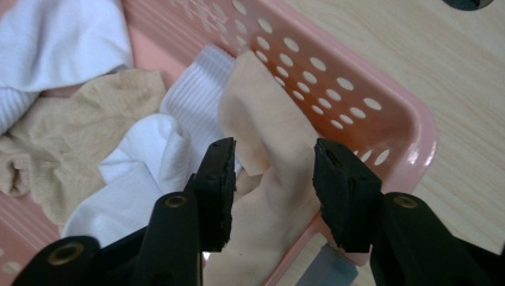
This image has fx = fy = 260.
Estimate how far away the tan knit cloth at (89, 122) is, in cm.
17.9
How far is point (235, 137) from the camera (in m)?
0.154
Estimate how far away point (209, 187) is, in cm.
7.2
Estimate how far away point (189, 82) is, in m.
0.172
